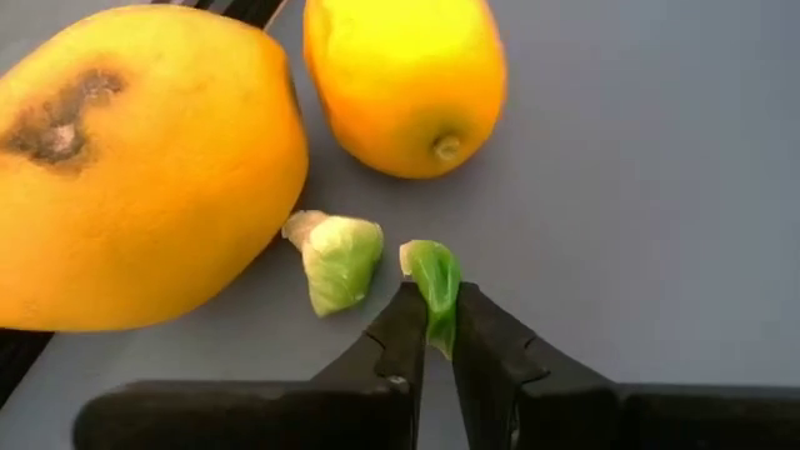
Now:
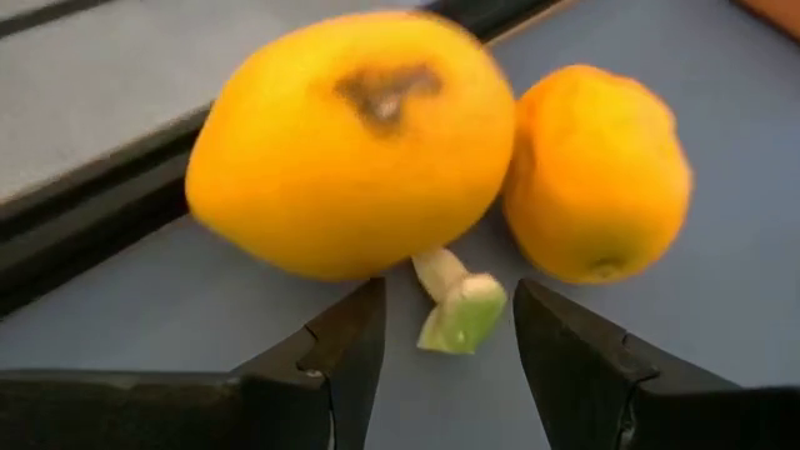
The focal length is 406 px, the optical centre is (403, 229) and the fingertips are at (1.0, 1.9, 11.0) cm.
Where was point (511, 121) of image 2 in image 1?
[255, 69]
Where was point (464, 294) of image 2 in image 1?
[315, 248]
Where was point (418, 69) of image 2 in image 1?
[86, 78]
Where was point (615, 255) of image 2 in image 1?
[443, 129]
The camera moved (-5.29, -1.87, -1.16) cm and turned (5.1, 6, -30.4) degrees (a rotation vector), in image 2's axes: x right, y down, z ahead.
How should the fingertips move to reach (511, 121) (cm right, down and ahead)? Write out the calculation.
In image 1: (255, 69)
Lens distortion: small
Without the rotation = (255, 69) rotated by (-5.1, -6, 30.4) degrees = (307, 41)
Shift in x = 307 - 511 = -204 px
Pixels from centre = 307 - 403 = -96 px
Depth = (focal length * move right - pixels from centre * move ahead) / shift = (406 * (-5.29) - (-96) * (-1.16)) / (-204) = (-2147.74 - 111.36) / (-204) = -2259.1 / (-204) = 11.1 cm
Right of the camera = (x - centre x) * depth / focal length = (511 - 403) * 11.1 / 406 = 3.0 cm
Down from the camera = (y - centre y) * depth / focal length = (121 - 229) * 11.1 / 406 = -3.0 cm
From the fingertips = (right, down, depth) - fingertips = (3.0, -3.0, 11.1) - (1.0, 1.9, 11.0) = (2.0, -4.9, 0.1) cm
Is that point where the fingertips would close? no
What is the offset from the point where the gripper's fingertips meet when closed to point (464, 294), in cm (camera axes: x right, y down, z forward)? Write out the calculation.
In image 1: (315, 248)
Lens distortion: small
Without the rotation = (315, 248) rotated by (-5.1, -6, 30.4) degrees = (264, 224)
Shift in x = 264 - 464 = -200 px
Pixels from centre = 264 - 403 = -139 px
Depth = (focal length * move right - pixels from centre * move ahead) / shift = (406 * (-5.29) - (-139) * (-1.16)) / (-200) = (-2147.74 - 161.24) / (-200) = -2308.98 / (-200) = 11.5 cm
Right of the camera = (x - centre x) * depth / focal length = (464 - 403) * 11.5 / 406 = 1.7 cm
Down from the camera = (y - centre y) * depth / focal length = (294 - 229) * 11.5 / 406 = 1.8 cm
From the fingertips = (right, down, depth) - fingertips = (1.7, 1.8, 11.5) - (1.0, 1.9, 11.0) = (0.7, -0.1, 0.5) cm
Is that point where the fingertips would close? maybe
